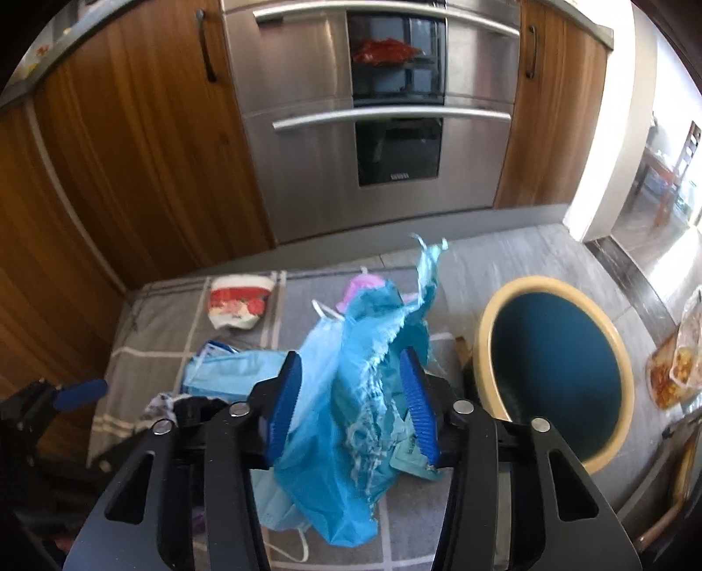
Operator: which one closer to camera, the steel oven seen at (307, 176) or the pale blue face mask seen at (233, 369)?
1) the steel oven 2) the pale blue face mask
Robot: 2)
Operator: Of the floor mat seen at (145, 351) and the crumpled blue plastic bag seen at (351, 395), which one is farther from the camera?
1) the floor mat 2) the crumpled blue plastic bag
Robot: 1)
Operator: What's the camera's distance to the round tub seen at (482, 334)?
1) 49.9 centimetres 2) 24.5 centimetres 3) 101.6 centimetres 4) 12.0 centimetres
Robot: 2)
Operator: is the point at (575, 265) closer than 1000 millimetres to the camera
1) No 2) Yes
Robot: 2)
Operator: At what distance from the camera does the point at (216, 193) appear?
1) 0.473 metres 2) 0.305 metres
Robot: 1)
